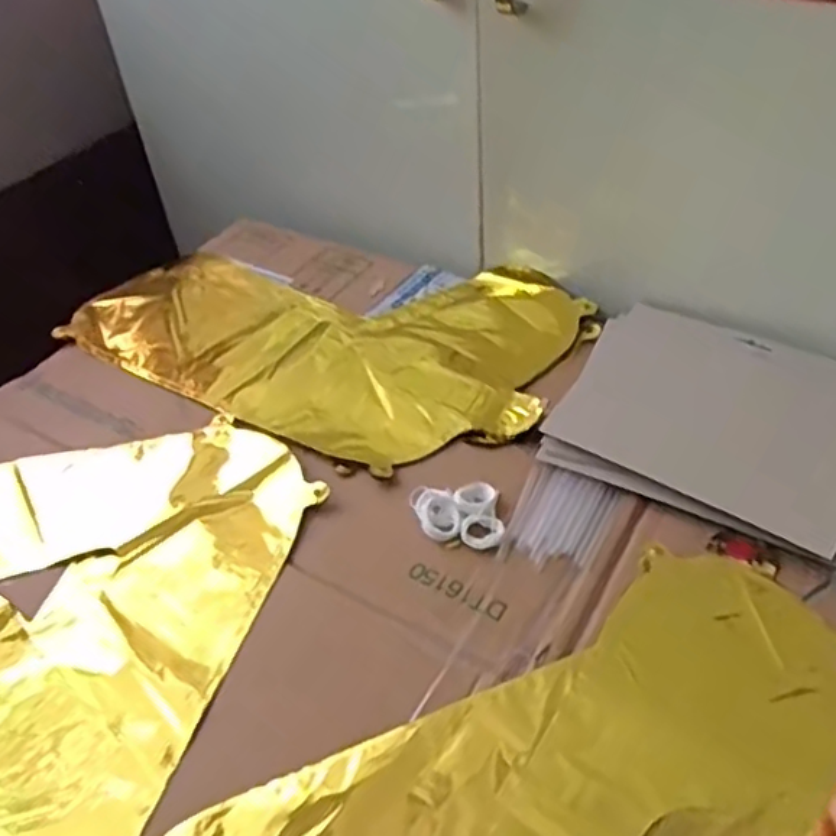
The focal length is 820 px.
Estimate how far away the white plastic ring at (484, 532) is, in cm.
51.1
